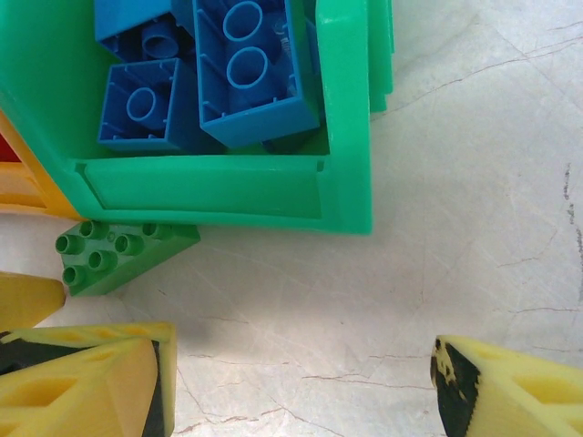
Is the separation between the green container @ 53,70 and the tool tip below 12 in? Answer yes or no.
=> Yes.
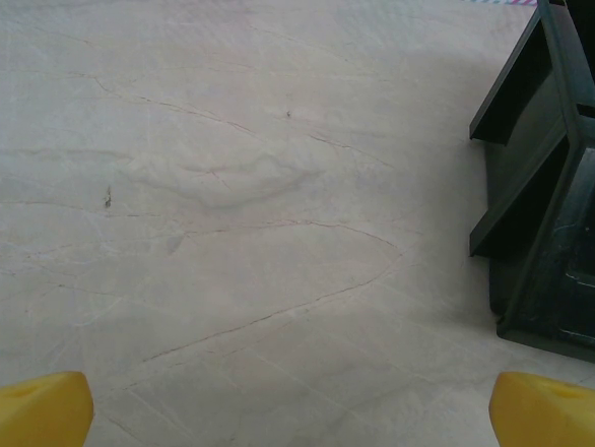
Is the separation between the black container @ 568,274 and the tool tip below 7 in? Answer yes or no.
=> Yes.
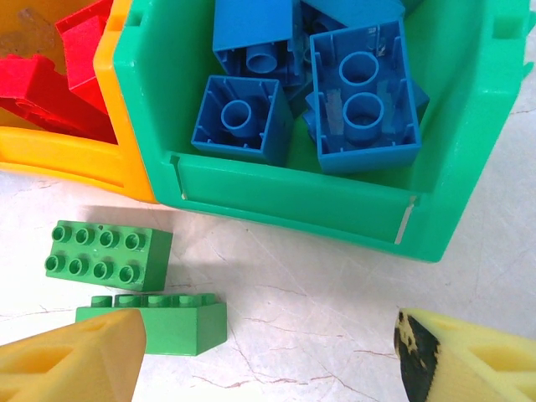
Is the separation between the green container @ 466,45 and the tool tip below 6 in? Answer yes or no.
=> Yes.
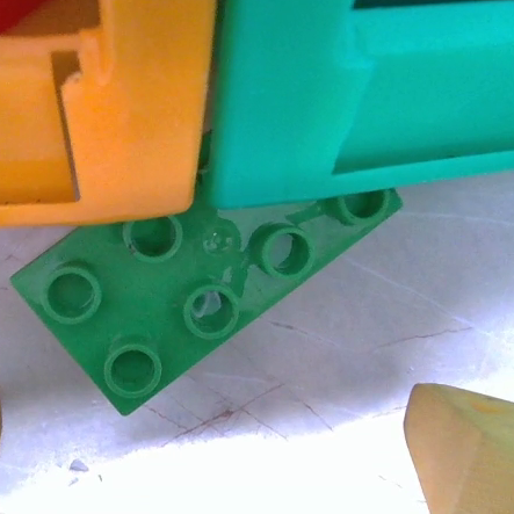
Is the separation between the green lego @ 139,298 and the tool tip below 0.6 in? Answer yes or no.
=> No.
